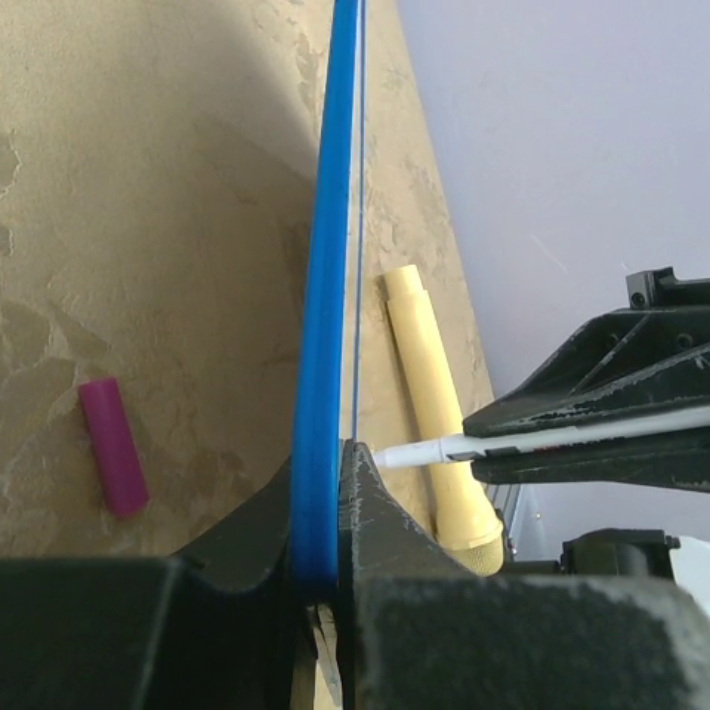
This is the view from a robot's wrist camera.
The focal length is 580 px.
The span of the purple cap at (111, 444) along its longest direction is 1.7 inches.
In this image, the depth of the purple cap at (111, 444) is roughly 6.9 inches.
